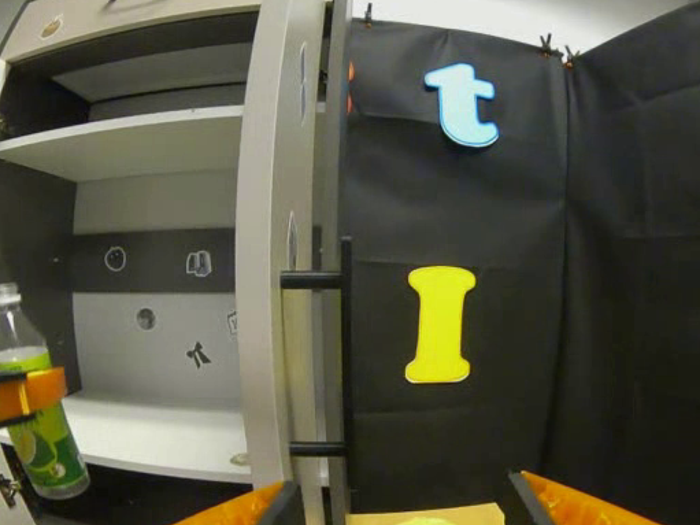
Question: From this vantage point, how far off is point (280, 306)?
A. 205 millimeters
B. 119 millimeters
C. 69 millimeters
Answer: A.

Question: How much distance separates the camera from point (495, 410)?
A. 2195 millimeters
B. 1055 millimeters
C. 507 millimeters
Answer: B.

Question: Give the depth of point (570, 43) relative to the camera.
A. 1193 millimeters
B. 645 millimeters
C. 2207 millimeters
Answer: A.

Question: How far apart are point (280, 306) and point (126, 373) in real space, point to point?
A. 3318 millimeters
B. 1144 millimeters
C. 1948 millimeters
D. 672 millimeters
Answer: D.

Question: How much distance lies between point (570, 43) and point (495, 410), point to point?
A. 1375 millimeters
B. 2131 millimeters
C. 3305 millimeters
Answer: A.

